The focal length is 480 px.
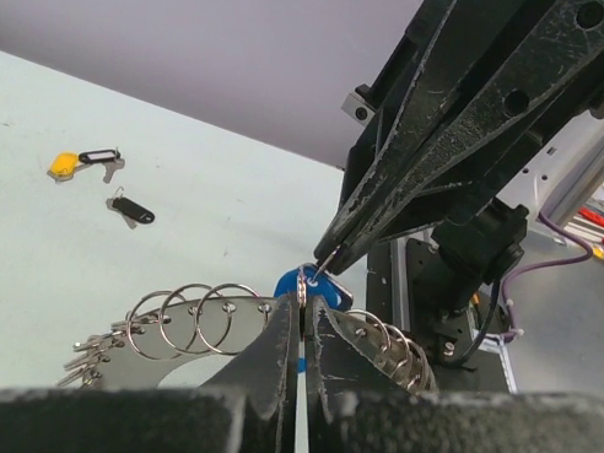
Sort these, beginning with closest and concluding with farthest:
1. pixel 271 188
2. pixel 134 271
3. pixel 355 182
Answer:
pixel 355 182
pixel 134 271
pixel 271 188

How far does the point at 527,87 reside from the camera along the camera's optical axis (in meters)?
0.160

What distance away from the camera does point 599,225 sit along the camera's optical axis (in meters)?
0.902

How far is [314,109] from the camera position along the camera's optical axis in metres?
0.776

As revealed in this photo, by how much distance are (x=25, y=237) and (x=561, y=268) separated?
71.9 cm

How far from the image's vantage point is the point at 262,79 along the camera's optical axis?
758mm

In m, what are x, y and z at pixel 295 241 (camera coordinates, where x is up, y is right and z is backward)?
(-0.018, -0.008, -0.577)

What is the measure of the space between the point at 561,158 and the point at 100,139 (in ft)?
1.743

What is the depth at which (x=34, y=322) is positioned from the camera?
387mm

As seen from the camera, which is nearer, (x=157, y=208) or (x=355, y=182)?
(x=355, y=182)

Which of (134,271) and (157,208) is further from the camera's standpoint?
(157,208)

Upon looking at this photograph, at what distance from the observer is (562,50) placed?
15.5 cm

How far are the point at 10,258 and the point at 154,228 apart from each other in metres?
0.137

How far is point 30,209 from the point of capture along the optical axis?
1.579ft

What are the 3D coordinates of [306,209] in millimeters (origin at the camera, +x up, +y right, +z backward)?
(22, 6, -638)

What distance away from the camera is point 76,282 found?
0.429 meters

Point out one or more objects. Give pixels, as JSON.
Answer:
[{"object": "blue-tagged key", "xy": [327, 292]}]

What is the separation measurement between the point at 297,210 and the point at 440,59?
46.7 centimetres
